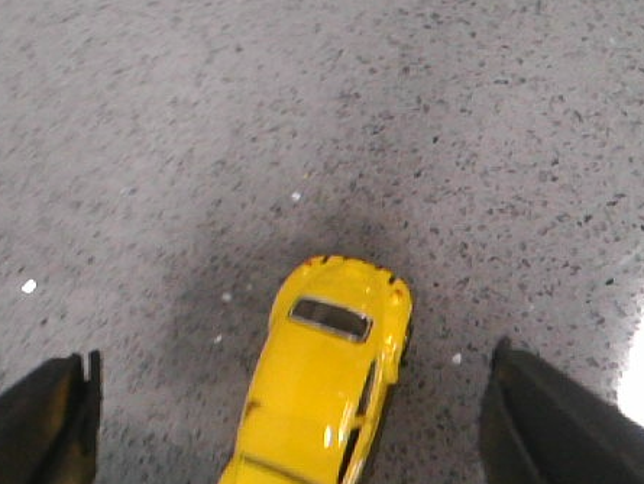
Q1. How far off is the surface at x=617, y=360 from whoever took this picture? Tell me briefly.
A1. Roughly 237 mm.

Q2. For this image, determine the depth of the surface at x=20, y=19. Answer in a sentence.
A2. It's 313 mm away.

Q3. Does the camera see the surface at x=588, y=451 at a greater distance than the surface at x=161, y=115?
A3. No.

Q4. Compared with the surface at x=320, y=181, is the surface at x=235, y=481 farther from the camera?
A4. No.

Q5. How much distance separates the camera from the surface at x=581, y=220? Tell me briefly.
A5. Maybe 246 mm.

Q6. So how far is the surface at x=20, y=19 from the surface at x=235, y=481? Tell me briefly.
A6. Around 224 mm, point to point.

